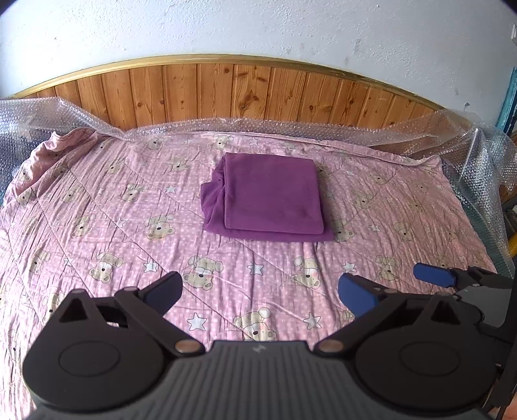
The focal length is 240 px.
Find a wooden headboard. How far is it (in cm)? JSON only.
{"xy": [131, 94], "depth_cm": 51.5}
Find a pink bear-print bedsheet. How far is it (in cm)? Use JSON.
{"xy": [99, 213], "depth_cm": 42.5}
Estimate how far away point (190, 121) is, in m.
0.59
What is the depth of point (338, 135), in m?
0.63
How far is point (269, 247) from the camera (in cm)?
42.2
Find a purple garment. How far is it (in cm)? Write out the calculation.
Position in the image: (259, 197)
Opposite edges: (200, 194), (319, 200)
Size in the image = √((319 - 200)² + (200 - 194)²) = 119 px
Physical size ≈ 23.0 cm
Distance from the camera = focal length · physical size / size in the image = 240 · 23.0 / 119 = 46.4 cm
